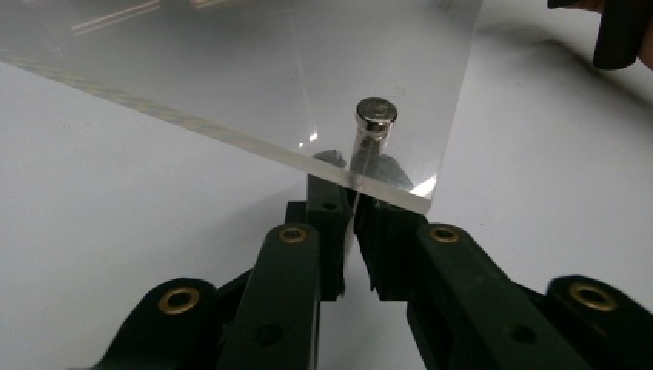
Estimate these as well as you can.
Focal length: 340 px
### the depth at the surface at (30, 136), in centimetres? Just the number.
11.7

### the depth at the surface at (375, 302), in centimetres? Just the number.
11.4

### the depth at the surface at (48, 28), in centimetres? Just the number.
13.5

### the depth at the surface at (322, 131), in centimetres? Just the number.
14.7

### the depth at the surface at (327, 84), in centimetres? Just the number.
16.9

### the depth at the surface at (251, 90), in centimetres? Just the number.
15.0

